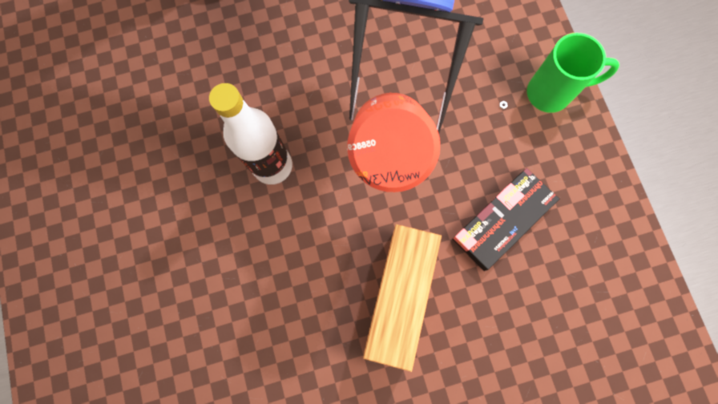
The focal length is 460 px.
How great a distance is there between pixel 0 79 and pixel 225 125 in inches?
18.92

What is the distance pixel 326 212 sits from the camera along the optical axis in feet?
2.189

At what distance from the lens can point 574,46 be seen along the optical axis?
62.8 cm

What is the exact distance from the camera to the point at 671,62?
137.2 centimetres

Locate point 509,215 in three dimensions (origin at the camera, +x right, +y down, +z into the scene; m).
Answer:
(0.207, 0.018, 0.634)

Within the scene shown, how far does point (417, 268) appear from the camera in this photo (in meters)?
0.573

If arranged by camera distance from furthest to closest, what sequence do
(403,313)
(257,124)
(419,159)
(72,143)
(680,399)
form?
(72,143), (680,399), (403,313), (257,124), (419,159)

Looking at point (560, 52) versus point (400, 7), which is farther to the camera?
point (560, 52)

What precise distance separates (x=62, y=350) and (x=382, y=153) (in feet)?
1.796

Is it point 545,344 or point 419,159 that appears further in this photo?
point 545,344

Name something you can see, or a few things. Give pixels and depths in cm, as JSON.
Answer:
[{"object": "mug", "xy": [575, 62], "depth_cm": 65.5}, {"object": "bottle", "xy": [251, 135], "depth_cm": 52.0}, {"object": "jar", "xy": [393, 143], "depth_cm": 39.9}, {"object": "block", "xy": [402, 297], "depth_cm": 56.6}]

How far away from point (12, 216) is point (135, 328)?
10.08 inches

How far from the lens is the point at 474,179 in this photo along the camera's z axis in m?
0.673

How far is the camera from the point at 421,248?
1.898 feet

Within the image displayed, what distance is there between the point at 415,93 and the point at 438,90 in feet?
0.118

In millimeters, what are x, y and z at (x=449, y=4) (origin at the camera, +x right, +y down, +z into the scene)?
(78, -171, 398)

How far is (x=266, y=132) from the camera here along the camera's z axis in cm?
53.7

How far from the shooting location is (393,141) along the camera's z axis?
0.398 m
